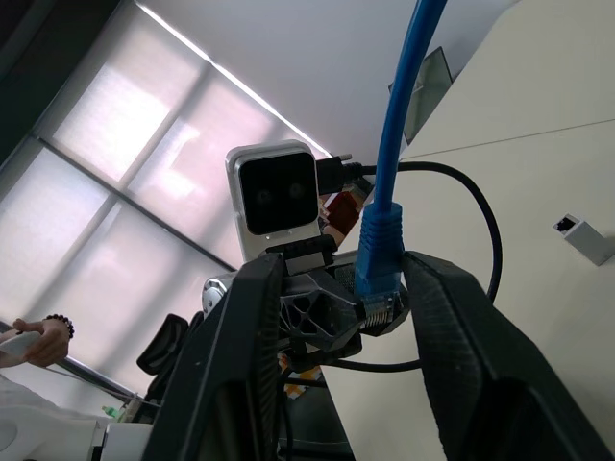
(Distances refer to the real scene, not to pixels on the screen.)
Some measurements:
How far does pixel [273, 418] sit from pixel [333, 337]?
~7.0 cm
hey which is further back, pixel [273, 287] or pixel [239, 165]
The farther one is pixel [239, 165].
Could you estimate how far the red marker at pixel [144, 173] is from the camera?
There isn't a red marker in this view.
